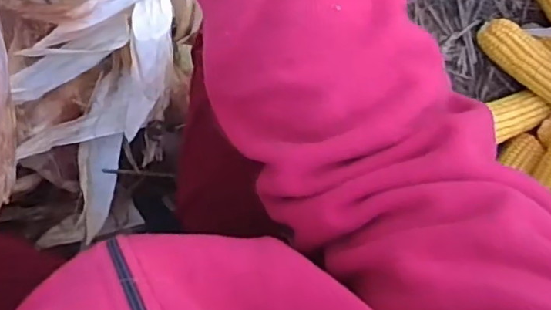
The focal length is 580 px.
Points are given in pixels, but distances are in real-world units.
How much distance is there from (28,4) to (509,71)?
64.1 centimetres

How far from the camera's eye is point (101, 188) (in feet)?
2.010

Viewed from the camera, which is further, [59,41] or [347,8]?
[59,41]

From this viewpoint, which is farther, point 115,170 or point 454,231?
point 115,170

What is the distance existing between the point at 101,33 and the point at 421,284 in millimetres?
440

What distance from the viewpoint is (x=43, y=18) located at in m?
0.570

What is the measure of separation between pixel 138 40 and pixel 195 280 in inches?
13.59

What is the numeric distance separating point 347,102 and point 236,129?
74 mm

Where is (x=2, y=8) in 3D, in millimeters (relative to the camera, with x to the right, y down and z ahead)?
(-286, -153, 564)

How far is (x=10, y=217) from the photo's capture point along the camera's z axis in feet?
2.099

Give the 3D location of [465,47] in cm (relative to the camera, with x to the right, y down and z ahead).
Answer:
(26.2, -15.4, 85.7)

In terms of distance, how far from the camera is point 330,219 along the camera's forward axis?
1.110 ft

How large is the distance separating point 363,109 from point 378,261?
3.10 inches

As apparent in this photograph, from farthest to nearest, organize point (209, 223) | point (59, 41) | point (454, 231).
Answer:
1. point (59, 41)
2. point (209, 223)
3. point (454, 231)

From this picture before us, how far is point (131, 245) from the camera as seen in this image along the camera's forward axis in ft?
1.124

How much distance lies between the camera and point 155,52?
590 mm

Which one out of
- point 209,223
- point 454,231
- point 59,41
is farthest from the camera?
point 59,41

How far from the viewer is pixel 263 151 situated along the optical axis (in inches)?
13.94

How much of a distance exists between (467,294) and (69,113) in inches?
18.11

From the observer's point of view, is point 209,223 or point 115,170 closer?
point 209,223

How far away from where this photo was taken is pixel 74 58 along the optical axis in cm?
59.4

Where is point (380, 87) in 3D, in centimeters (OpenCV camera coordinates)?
(5.4, -3.7, 31.8)

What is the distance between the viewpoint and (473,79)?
866mm
